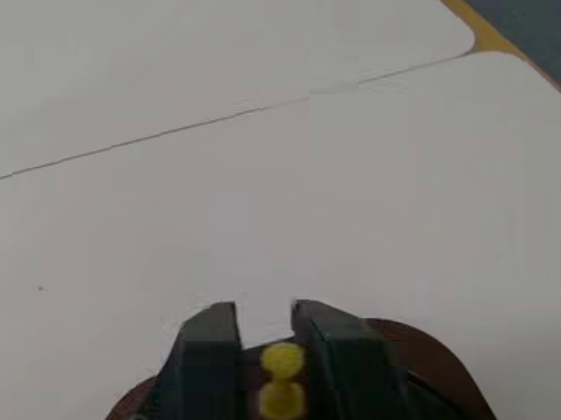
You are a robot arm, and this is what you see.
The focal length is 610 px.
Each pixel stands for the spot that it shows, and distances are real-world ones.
Prompt: From the point at column 42, row 281, how far is the point at column 22, row 125?
Response: 8.2 cm

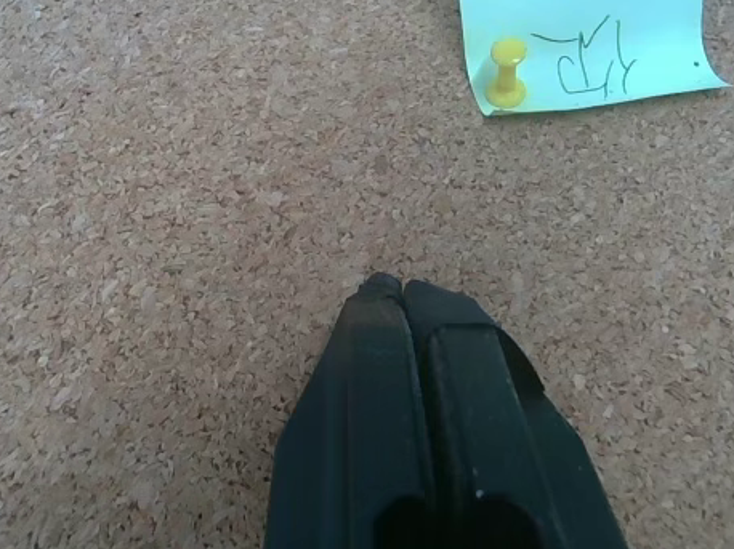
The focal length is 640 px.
Prompt: From the point at column 221, row 52, how far is the point at column 545, row 218?
Response: 7.5 cm

